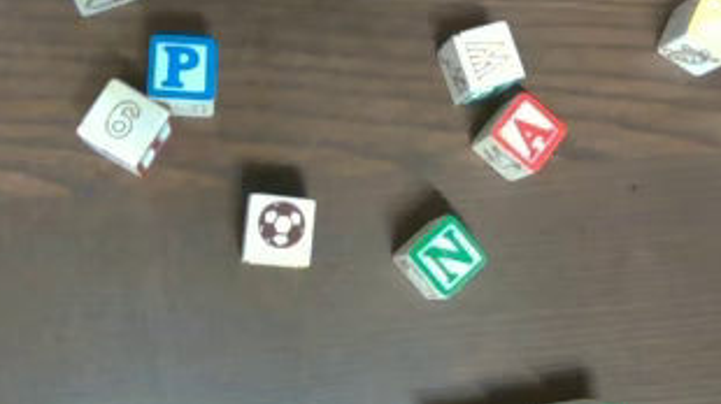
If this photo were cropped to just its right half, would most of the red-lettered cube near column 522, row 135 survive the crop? yes
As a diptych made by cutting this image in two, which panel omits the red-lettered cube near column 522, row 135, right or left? left
